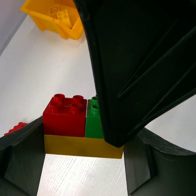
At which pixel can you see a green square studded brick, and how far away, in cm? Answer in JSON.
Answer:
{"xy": [93, 120], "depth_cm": 11.7}

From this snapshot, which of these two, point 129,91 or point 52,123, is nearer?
point 129,91

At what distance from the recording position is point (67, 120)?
11.8cm

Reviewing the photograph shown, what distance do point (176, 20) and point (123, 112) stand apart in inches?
1.90

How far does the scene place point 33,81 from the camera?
0.449 m

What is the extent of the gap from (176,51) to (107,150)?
89 millimetres

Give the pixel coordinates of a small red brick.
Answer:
(18, 127)

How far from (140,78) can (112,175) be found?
1.035 ft

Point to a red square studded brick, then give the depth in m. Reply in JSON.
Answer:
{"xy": [64, 114], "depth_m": 0.117}

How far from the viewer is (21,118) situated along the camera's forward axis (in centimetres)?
42.3

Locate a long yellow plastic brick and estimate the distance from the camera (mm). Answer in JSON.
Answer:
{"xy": [83, 146], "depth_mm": 126}

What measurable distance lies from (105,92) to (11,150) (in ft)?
0.178

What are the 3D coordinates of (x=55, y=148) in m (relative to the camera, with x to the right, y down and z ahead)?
(-0.034, 0.041, 0.127)

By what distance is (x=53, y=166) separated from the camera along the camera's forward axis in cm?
36.8

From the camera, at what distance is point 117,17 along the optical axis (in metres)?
0.063

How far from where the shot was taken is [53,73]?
0.442 metres

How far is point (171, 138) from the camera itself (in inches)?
13.28

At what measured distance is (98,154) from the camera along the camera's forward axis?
129 mm

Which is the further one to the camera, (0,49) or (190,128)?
(0,49)

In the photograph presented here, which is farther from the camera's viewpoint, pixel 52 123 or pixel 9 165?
pixel 52 123

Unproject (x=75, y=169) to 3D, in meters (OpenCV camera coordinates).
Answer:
(-0.052, 0.163, 0.357)
